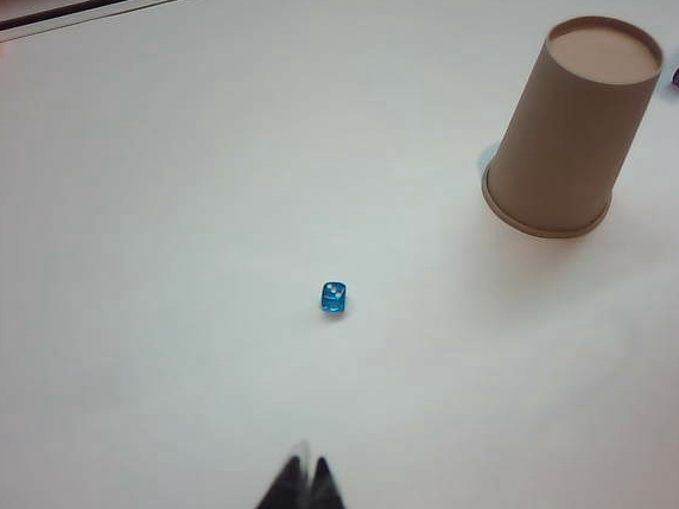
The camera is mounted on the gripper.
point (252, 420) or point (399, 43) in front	Point (252, 420).
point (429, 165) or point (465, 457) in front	Point (465, 457).
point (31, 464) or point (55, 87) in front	Point (31, 464).
